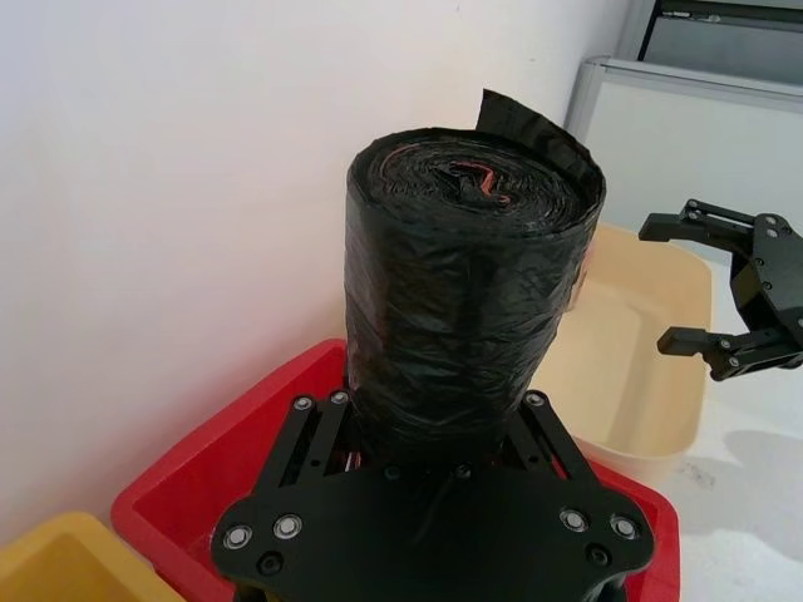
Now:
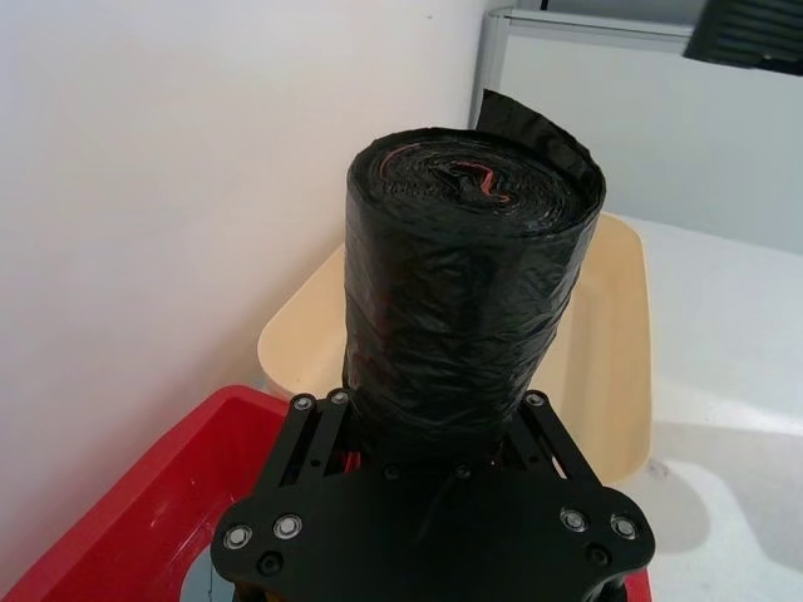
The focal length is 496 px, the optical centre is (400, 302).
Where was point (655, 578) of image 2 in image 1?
[690, 563]
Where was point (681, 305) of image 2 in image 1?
hidden
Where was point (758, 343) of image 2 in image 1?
out of view
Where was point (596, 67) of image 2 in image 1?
[685, 116]
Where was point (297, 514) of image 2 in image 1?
on the gripper
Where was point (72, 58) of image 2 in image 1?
[277, 71]
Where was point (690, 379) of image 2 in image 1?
[749, 407]
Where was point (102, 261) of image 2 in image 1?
[265, 221]
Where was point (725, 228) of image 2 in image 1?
out of view
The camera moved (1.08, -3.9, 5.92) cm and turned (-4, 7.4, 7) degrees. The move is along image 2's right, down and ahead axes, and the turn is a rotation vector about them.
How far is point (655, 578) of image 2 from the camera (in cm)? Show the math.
In image 1: (690, 563)
Lens distortion: small
Without the rotation = (690, 563) rotated by (4, -7.4, -7) degrees = (627, 476)
Parallax in y = 476 − 578 = -102 px
Pixels from centre = 476 − 302 = 174 px
Depth = (focal length × move down − pixels from centre × move ahead) / parallax = (496 × (-3.9) − 174 × 5.92) / (-102) = (-1934.4 − 1030.08) / (-102) = -2964.48 / (-102) = 29.1 cm
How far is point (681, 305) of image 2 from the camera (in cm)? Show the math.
In image 1: hidden, so can't triangulate
Depth by eye ≈ 52.5 cm
